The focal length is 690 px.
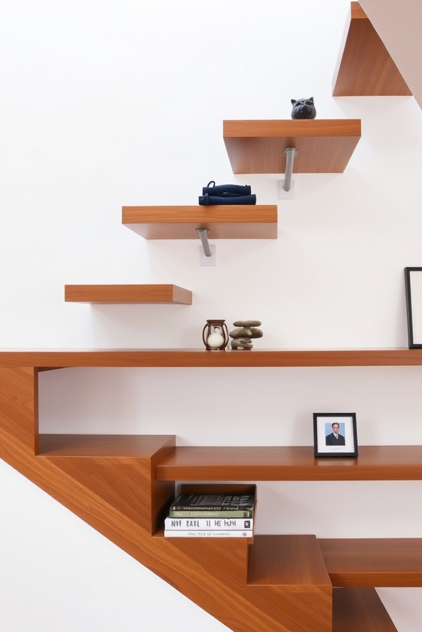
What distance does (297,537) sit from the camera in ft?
7.63

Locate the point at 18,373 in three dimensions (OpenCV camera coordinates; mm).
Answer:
(-571, 170, 2028)

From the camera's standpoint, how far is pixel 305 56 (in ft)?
7.78

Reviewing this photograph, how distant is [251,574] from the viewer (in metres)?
1.99

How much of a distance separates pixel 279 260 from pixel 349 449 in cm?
67

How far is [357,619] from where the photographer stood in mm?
2126

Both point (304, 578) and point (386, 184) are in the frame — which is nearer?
point (304, 578)

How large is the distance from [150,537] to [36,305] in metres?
0.91

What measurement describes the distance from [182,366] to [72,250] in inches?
26.5

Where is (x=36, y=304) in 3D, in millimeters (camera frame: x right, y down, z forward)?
(-608, -39, 2400)

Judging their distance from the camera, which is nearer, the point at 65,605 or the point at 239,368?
the point at 65,605

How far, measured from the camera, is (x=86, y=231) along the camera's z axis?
2.40 meters

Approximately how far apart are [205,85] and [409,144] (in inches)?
28.1

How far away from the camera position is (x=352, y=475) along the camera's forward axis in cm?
203

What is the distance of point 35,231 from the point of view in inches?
94.8

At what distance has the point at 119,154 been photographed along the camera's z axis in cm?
240

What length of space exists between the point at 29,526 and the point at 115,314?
0.76 metres

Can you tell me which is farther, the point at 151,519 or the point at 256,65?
the point at 256,65

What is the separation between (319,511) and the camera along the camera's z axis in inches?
92.1

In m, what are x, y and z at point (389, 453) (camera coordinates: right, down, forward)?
(0.58, 0.45, 2.23)

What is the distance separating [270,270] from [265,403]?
46cm
